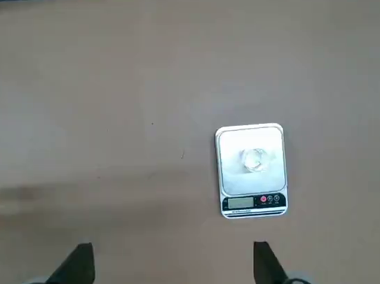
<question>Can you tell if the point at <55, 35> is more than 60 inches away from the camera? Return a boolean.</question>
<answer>False</answer>
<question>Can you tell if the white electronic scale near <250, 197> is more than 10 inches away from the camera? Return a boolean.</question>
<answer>True</answer>
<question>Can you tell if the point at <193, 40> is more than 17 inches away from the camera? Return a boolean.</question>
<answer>True</answer>
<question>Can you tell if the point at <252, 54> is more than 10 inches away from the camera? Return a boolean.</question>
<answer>True</answer>
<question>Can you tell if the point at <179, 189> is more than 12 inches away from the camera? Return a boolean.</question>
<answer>True</answer>
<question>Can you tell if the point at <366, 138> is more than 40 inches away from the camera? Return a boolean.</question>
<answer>False</answer>
